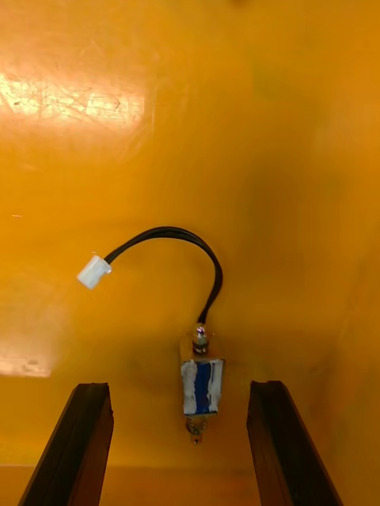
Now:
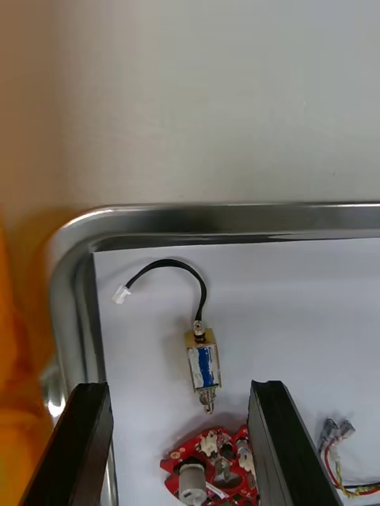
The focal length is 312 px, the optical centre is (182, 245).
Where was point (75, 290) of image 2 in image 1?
out of view
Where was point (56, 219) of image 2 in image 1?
out of view
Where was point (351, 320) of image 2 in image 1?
out of view
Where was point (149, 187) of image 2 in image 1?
out of view
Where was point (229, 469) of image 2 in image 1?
out of view
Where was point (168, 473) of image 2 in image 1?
out of view
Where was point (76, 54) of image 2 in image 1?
out of view
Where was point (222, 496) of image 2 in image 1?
out of view
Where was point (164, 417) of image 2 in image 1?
out of view
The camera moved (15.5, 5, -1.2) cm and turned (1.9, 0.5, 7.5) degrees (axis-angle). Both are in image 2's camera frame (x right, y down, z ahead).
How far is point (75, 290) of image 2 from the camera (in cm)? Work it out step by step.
In image 1: out of view, so can't triangulate
Depth by eye ~ 14.4 cm
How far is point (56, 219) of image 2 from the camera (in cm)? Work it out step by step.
In image 1: out of view, so can't triangulate
Depth by eye ~ 14.6 cm
